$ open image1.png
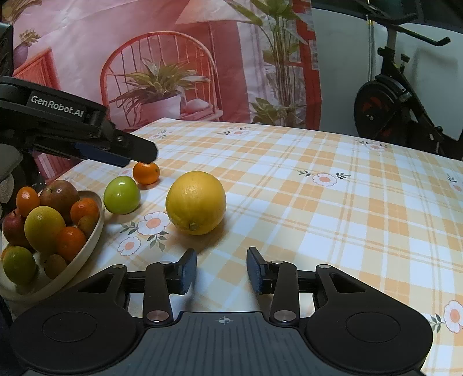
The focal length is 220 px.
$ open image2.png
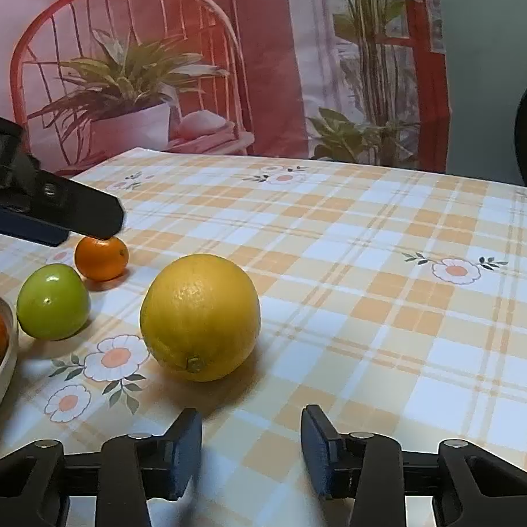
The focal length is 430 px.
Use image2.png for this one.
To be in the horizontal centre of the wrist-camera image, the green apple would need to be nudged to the right.
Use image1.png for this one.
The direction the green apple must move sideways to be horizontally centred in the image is right.
